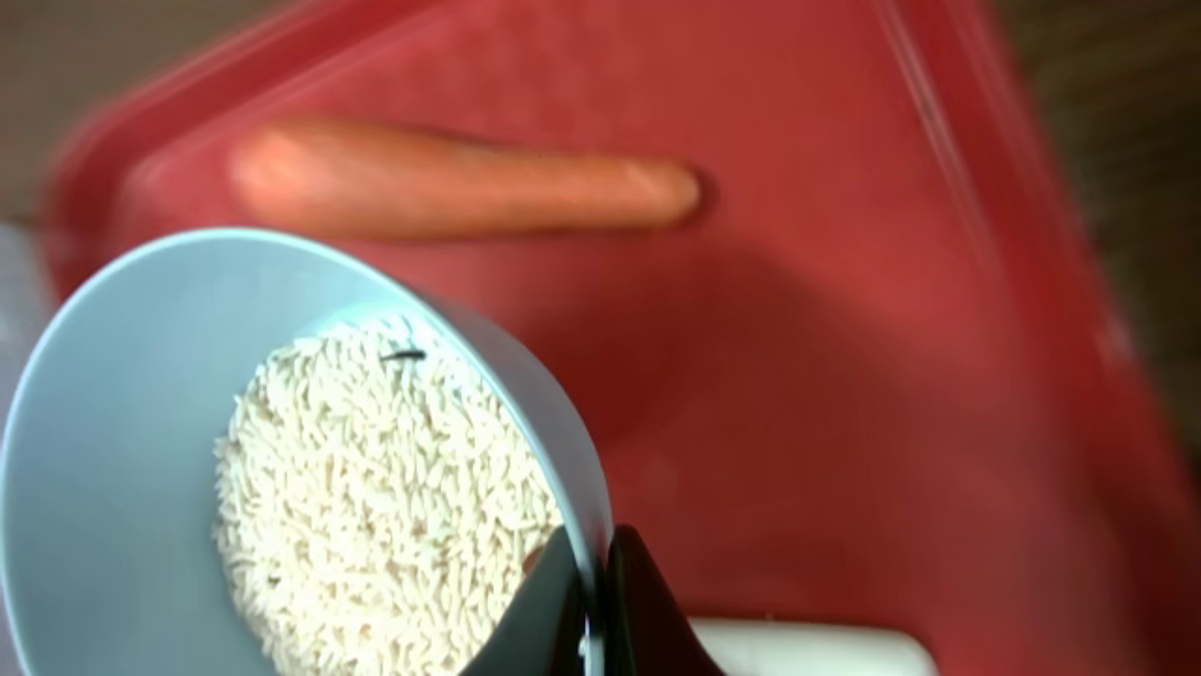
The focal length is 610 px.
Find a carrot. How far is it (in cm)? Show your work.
Pixel: (334, 177)
Edges: (232, 173), (699, 192)
Size in the image = sqrt((699 - 232)^2 + (192 - 173)^2) = 467 px
Actual size: about 13.5 cm
Depth = focal length * actual size / size in the image = 610 * 13.5 / 467 = 17.6 cm
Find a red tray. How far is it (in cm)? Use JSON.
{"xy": [839, 357], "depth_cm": 17.6}
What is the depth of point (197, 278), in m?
0.120
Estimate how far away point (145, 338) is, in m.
0.124
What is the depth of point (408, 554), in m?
0.131
